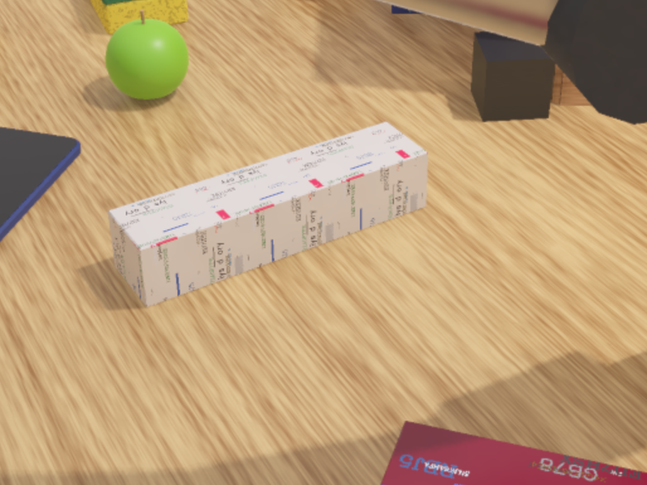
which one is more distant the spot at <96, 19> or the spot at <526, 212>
The spot at <96, 19>
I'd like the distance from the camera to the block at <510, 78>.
82.1 cm
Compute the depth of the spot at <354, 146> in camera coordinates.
73.5 cm
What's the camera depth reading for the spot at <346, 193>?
71.1 cm
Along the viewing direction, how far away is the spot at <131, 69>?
83.9 cm
